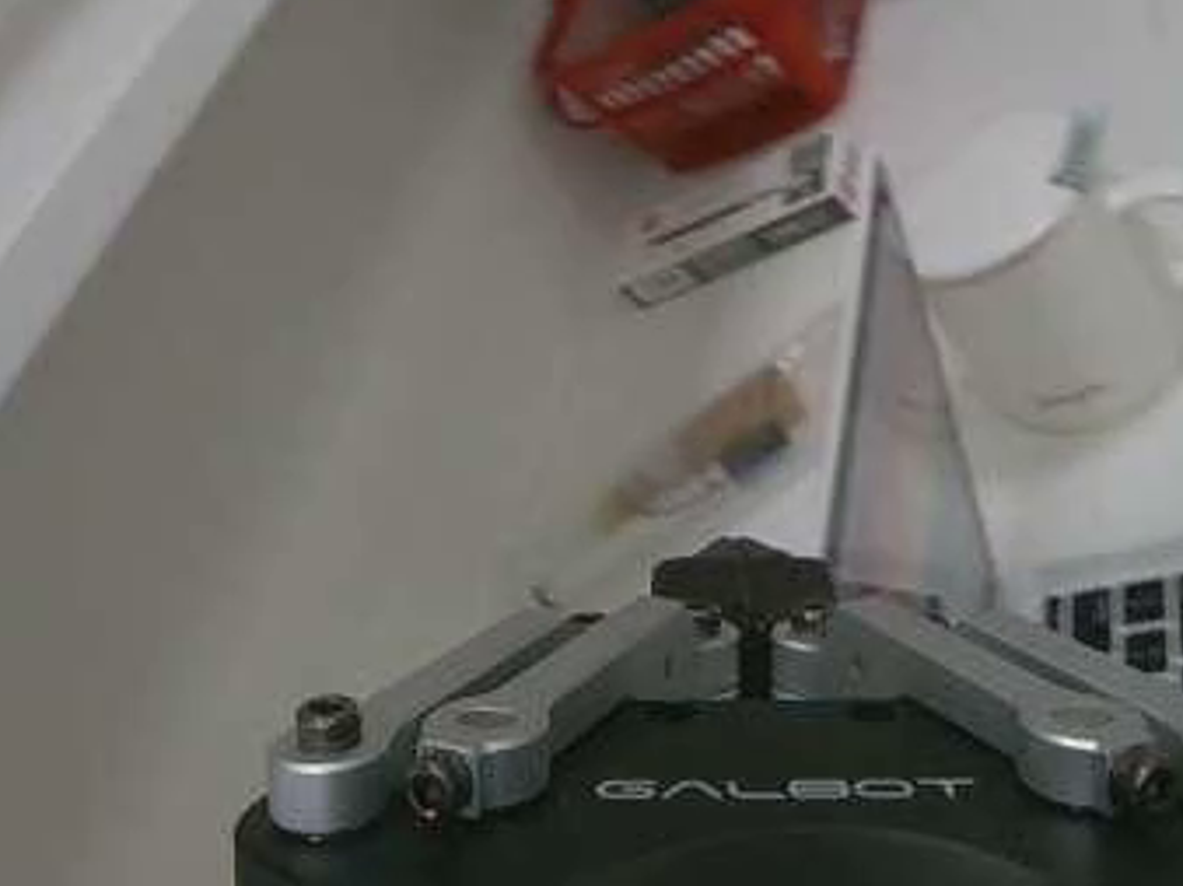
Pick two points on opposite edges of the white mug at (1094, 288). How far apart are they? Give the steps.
True span ~ 11.6 cm
Edge pixels: (982, 135), (1167, 386)
Span in pixels = sqrt((1167 - 982)**2 + (386 - 135)**2) = 312 px
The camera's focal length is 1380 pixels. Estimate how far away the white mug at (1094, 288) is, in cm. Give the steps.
Depth = focal length * true span / span in pixels = 1380 * 11.6 / 312 = 51.3 cm
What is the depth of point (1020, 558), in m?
0.51
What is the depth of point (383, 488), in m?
0.65
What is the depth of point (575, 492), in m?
0.72
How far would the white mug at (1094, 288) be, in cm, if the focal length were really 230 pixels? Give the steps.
Depth = focal length * true span / span in pixels = 230 * 11.6 / 312 = 8.6 cm
